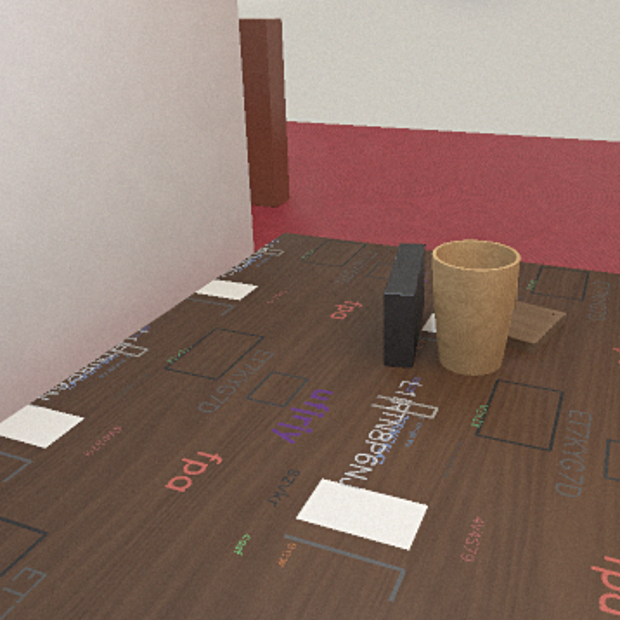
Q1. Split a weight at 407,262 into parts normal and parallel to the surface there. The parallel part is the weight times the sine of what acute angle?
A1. about 0°

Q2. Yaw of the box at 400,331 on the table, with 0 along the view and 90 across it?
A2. about 14°

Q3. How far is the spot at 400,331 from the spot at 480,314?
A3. about 93 millimeters

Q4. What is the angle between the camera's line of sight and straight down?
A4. about 65°

